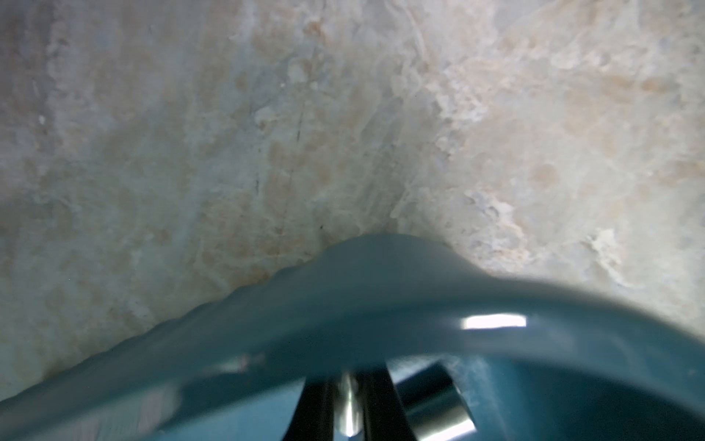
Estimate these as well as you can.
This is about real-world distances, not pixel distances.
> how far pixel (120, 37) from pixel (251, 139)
2.0 in
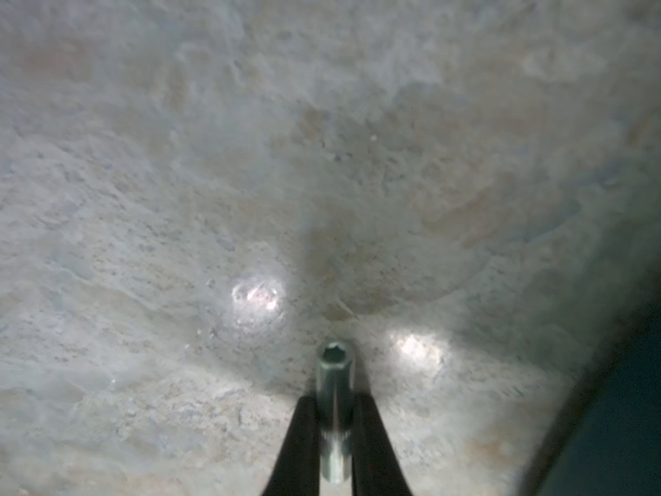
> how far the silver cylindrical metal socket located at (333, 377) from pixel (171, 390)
2.4 in
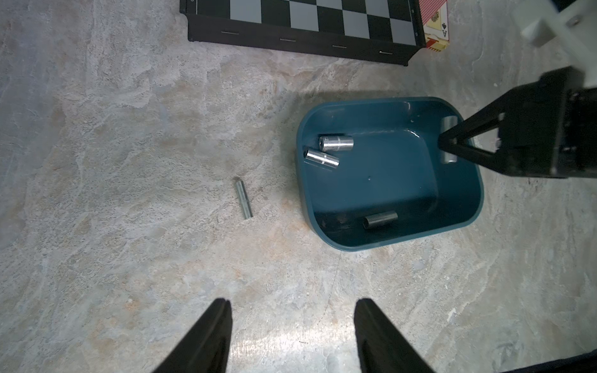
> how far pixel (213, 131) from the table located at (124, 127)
4.1 in
